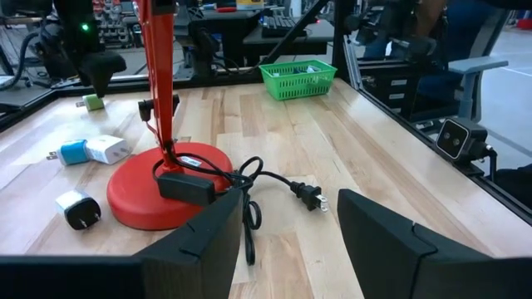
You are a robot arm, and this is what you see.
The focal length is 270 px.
How wide is the black plug-in charger block located at x=187, y=188, so I know how far to open the claw?
(a) 1.6 inches
(b) 1.1 inches
=> (b)
Need to know how long the black plug-in charger block located at x=187, y=188 is before moving on.
(a) 1.7 inches
(b) 0.8 inches
(c) 1.1 inches
(d) 2.4 inches
=> (d)
